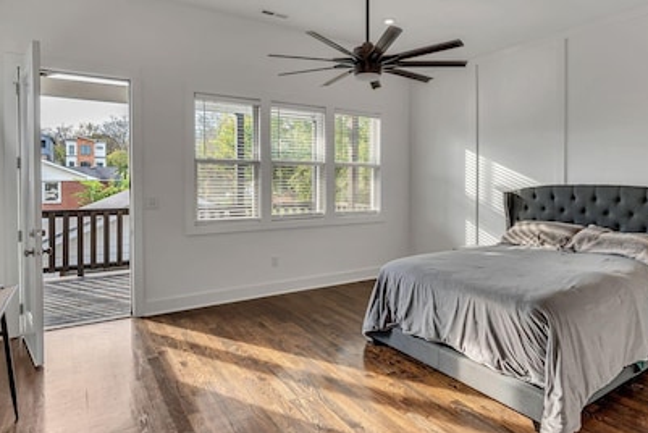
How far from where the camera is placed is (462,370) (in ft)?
8.90

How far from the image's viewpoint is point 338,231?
5391 millimetres

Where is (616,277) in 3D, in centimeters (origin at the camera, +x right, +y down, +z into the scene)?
(185, 38, 267)

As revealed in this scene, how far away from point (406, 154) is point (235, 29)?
2805 millimetres

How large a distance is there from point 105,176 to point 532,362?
268 inches

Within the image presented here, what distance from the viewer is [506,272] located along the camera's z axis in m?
2.89

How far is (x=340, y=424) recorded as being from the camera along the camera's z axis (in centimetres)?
239

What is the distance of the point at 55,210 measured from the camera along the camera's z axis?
606 centimetres

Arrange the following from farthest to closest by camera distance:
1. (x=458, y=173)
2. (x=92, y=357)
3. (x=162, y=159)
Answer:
(x=458, y=173) > (x=162, y=159) > (x=92, y=357)

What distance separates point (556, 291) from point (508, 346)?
410 millimetres

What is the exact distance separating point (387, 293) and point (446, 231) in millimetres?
2483

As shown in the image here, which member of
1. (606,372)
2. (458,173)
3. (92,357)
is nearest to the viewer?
(606,372)

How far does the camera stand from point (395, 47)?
488 cm

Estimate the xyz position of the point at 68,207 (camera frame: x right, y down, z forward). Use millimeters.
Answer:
(-3723, -153, 6349)

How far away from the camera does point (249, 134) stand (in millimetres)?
4730

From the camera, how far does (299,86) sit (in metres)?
4.89

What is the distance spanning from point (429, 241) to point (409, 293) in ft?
9.22

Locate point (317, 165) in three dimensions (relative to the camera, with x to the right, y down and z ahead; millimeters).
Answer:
(-71, -637, 5181)

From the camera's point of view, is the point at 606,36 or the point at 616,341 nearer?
the point at 616,341

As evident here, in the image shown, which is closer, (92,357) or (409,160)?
(92,357)

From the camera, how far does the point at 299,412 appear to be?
2.51 meters

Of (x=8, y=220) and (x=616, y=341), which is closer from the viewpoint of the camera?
(x=616, y=341)

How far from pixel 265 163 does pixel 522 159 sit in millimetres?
2840
